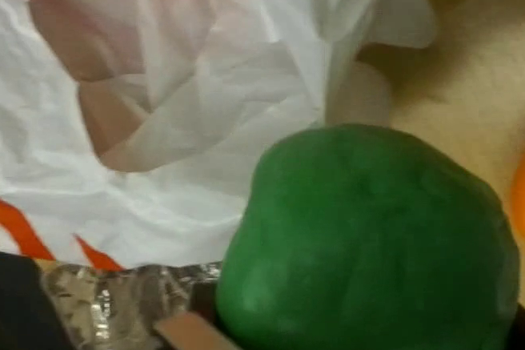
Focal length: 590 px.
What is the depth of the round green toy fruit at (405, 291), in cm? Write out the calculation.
Physical span ~ 6.6 cm
Edges: (237, 230), (508, 329)
Span in the image = sqrt((508 - 237)**2 + (329 - 230)**2) = 289 px
Depth = focal length * physical span / span in the image = 590 * 6.6 / 289 = 13.5 cm
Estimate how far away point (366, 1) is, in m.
0.23
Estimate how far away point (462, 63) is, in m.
0.29
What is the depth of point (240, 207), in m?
0.26
